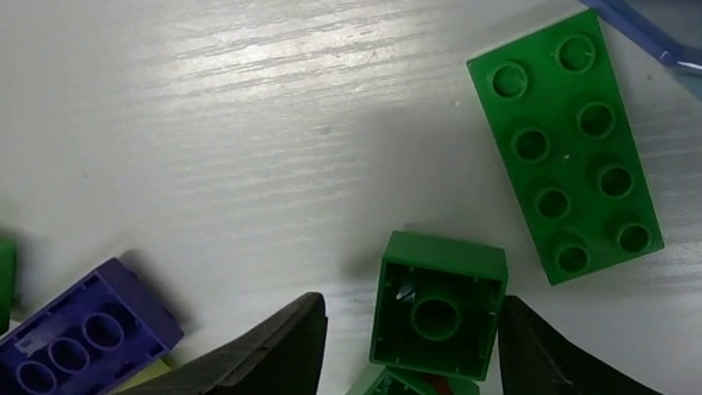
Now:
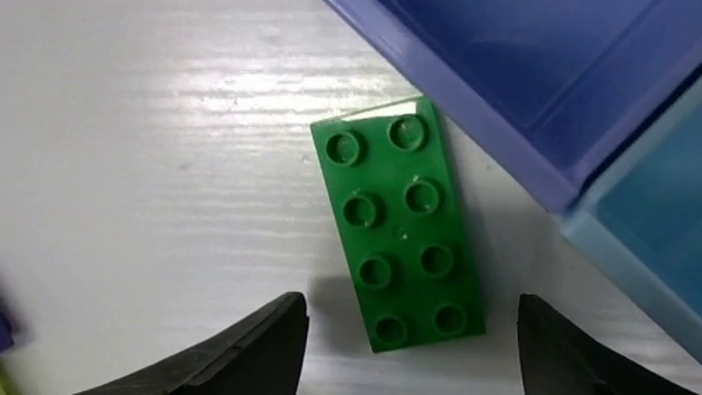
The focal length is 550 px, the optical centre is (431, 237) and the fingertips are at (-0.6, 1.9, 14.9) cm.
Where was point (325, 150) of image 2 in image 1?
[491, 85]
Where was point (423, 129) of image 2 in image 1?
[593, 46]
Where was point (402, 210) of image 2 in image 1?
[577, 135]
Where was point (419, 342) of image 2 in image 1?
[602, 266]
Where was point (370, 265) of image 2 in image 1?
[548, 197]
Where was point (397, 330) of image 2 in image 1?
[579, 257]
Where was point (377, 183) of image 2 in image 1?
[548, 112]
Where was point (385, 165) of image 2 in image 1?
[555, 91]
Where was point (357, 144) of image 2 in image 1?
[525, 74]
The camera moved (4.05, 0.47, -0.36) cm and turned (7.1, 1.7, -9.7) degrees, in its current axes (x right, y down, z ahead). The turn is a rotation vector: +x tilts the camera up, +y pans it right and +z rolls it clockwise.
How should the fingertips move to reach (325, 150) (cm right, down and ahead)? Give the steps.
Match in image 1: (491, 85)
Lens distortion: small
Corrected for the turn = (491, 85) rotated by (-7.1, -1.7, 9.7) degrees = (492, 167)
Disparity in x = 492 - 325 = 167 px
Pixels from centre = 492 - 431 = 61 px
Depth = (focal length * move right - pixels from centre * move ahead) / disparity = (550 * 4.05 - 61 * (-0.36)) / 167 = (2227.5 - (-21.96)) / 167 = 2249.46 / 167 = 13.5 cm
Right of the camera = (x - centre x) * depth / focal length = (325 - 431) * 13.5 / 550 = -2.6 cm
Down from the camera = (y - centre y) * depth / focal length = (150 - 237) * 13.5 / 550 = -2.1 cm
From the fingertips = (right, down, depth) - fingertips = (-2.6, -2.1, 13.5) - (-0.6, 1.9, 14.9) = (-2.0, -4.0, -1.4) cm
Between the fingers? no
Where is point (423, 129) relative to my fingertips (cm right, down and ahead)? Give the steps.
Match in image 1: (593, 46)
Lens distortion: small
Corrected for the turn = (593, 46) rotated by (-7.1, -1.7, 9.7) degrees = (594, 148)
Disparity in x = 594 - 423 = 171 px
Pixels from centre = 594 - 431 = 163 px
Depth = (focal length * move right - pixels from centre * move ahead) / disparity = (550 * 4.05 - 163 * (-0.36)) / 171 = (2227.5 - (-58.68)) / 171 = 2286.18 / 171 = 13.4 cm
Right of the camera = (x - centre x) * depth / focal length = (423 - 431) * 13.4 / 550 = -0.2 cm
Down from the camera = (y - centre y) * depth / focal length = (129 - 237) * 13.4 / 550 = -2.6 cm
From the fingertips = (right, down, depth) - fingertips = (-0.2, -2.6, 13.4) - (-0.6, 1.9, 14.9) = (0.4, -4.5, -1.5) cm
Between the fingers? no
